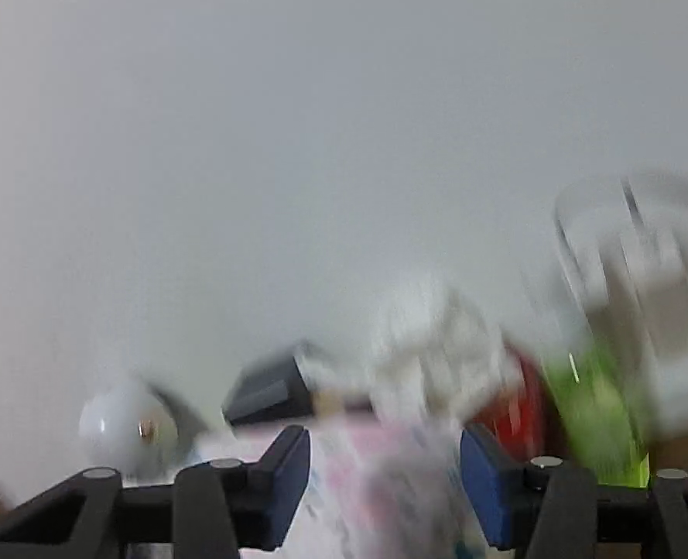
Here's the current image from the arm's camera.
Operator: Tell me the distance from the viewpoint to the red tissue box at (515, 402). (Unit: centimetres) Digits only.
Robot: 28.0
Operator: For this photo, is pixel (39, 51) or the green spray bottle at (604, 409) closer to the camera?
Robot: green spray bottle at (604, 409)
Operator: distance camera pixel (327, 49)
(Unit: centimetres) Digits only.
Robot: 29.4
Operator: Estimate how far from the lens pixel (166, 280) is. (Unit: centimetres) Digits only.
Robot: 39.9
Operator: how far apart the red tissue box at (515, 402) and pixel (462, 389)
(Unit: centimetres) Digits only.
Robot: 2.9
